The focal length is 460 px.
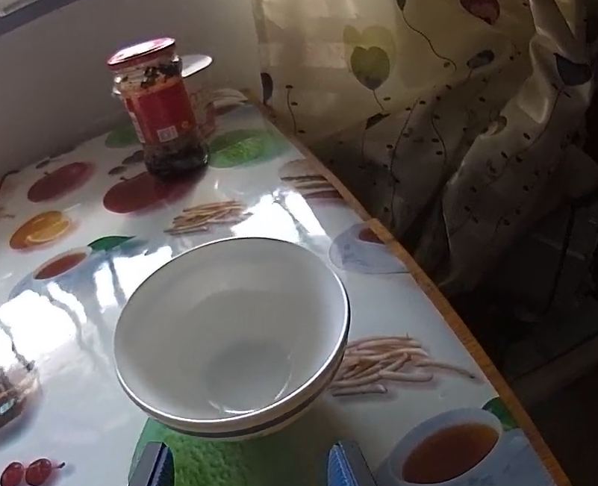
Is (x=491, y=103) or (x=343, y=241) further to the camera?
(x=491, y=103)

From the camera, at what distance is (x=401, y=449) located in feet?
0.655

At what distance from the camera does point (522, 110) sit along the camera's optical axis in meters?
0.454

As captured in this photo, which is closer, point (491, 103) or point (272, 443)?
point (272, 443)

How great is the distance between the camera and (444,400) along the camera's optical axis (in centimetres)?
21.7

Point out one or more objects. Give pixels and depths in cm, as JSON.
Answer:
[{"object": "red-lidded sauce jar", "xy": [166, 110], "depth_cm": 40.2}, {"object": "white bowl", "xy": [234, 330], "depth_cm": 24.4}]

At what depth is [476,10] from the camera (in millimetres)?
493

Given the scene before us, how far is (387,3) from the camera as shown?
43.7 cm

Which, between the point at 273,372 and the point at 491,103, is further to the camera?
the point at 491,103

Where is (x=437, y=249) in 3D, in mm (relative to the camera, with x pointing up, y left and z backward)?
(-4, -167, -540)

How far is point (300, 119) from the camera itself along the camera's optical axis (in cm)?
56.9

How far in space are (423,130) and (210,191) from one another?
25.7 centimetres

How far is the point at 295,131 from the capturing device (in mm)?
577

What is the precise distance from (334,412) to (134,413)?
0.113m

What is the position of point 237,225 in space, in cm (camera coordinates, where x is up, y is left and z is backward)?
(1.5, 4.8, -36.2)

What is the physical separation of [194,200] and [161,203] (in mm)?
33

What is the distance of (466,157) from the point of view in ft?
1.606
